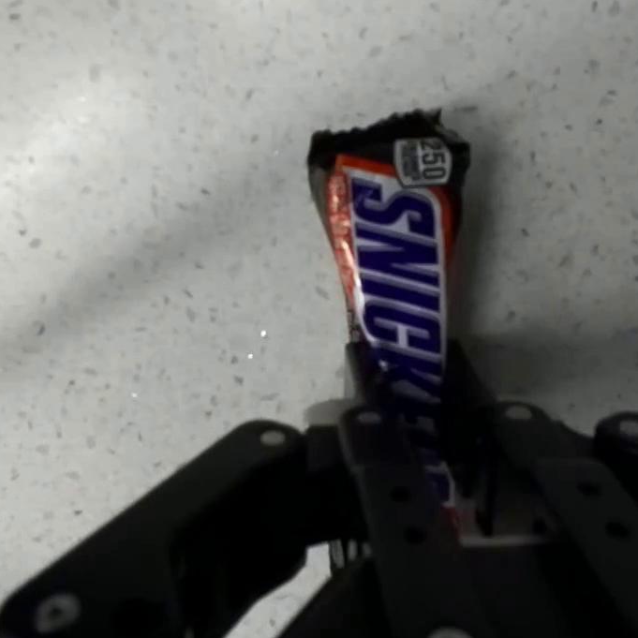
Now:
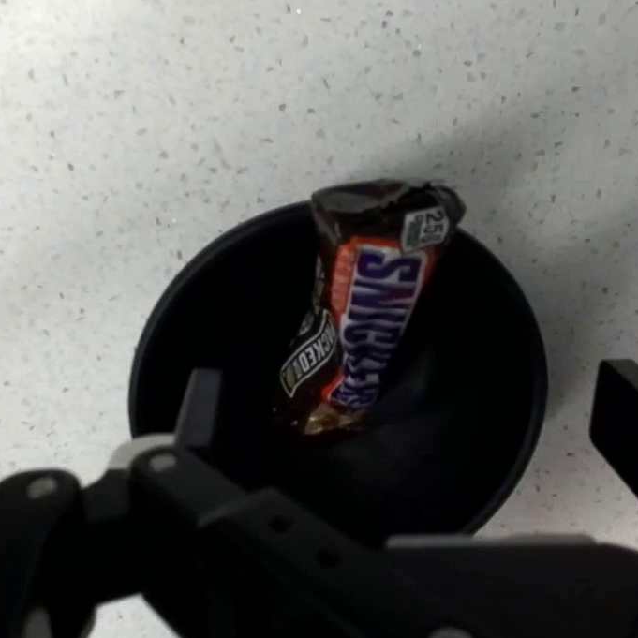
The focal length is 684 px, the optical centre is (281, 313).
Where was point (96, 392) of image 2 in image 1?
out of view
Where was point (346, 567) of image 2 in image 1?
on the gripper
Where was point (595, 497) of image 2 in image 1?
out of view
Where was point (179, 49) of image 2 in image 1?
out of view
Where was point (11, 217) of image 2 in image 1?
out of view
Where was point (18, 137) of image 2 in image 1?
out of view
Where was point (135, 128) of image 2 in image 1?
out of view
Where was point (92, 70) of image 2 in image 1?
out of view
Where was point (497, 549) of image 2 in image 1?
on the gripper
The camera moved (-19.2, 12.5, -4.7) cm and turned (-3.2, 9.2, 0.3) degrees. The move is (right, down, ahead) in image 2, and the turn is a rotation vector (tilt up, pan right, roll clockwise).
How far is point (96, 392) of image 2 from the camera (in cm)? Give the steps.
Match in image 1: out of view, so can't triangulate
Depth by eye ≈ 25.7 cm
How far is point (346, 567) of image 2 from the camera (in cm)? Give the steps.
Match in image 1: it moves with the camera, so can't triangulate
Depth by eye ≈ 8.1 cm
